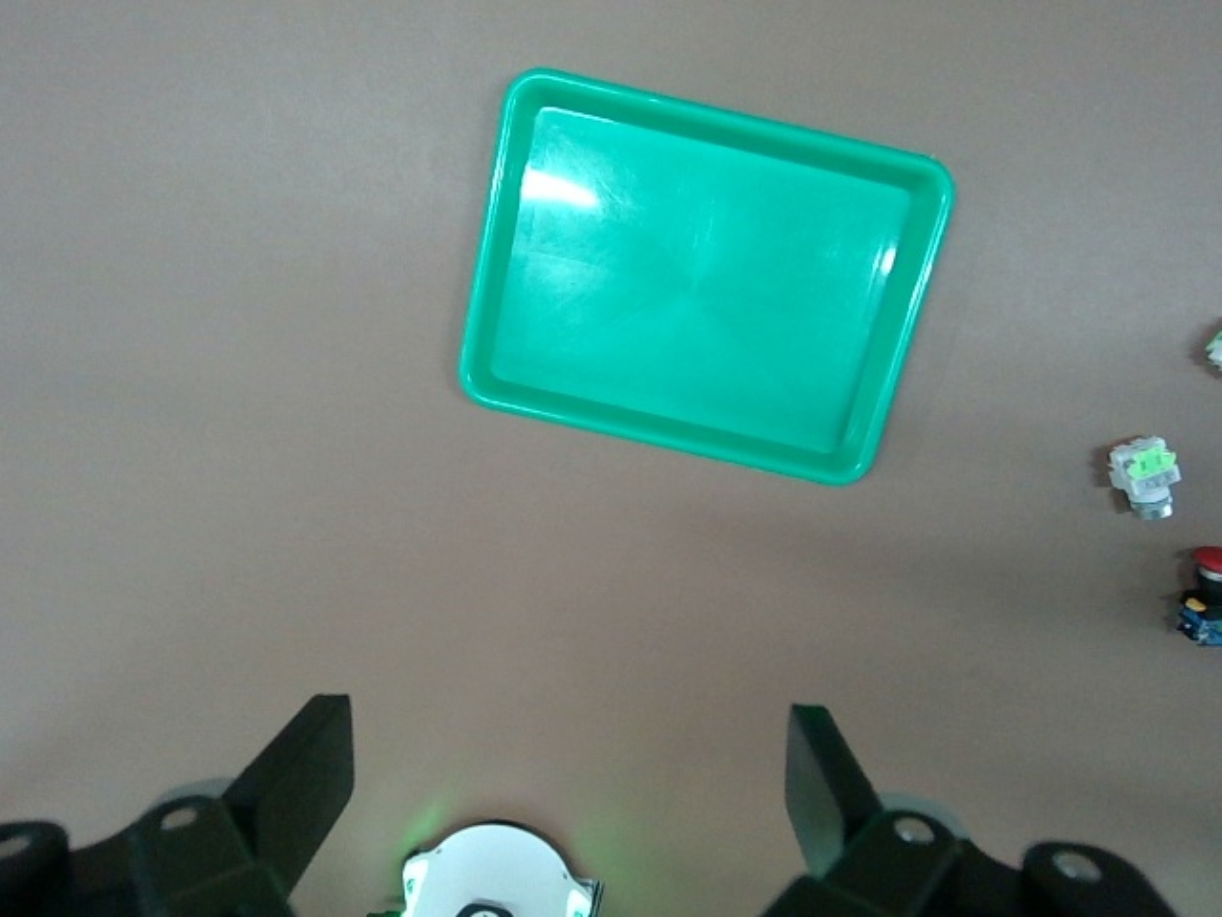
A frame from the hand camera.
Which is wider when you consider the real objects, the green-block button or the green tray at (707, 268)?
[1] the green-block button
[2] the green tray
Answer:
2
Taking the green-block button as the fixed target, in which direction, right or left, must the green tray at (707, 268) travel within the frame?
[1] left
[2] right
Answer:
2
To put the green tray at (707, 268) at the green-block button, which way in the frame must it move? Select up or down.
[1] down
[2] up
Answer:
1
